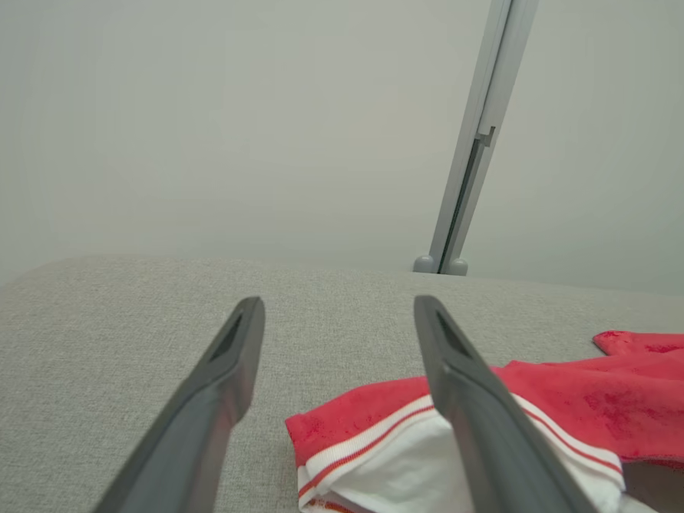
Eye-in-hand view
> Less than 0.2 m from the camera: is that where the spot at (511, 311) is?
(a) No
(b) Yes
(a)
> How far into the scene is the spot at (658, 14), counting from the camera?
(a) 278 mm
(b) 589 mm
(b)
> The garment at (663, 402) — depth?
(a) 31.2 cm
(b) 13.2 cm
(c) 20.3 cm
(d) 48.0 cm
(c)
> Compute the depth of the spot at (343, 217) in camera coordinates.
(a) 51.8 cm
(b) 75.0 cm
(b)
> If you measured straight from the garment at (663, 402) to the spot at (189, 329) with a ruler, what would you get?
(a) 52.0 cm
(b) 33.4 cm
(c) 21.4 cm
(b)
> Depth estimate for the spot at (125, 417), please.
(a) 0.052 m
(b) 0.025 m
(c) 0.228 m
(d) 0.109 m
(c)
